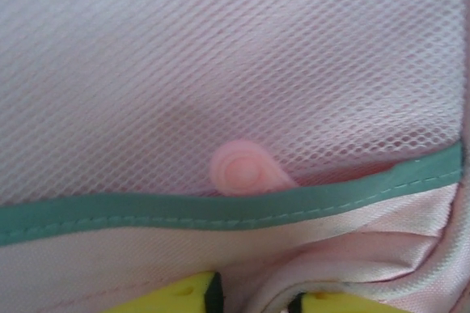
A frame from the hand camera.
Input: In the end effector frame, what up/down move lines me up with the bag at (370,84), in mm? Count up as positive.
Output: 59
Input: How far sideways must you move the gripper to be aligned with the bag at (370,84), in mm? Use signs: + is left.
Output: -26
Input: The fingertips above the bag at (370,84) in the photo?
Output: no
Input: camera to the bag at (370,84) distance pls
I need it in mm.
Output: 72
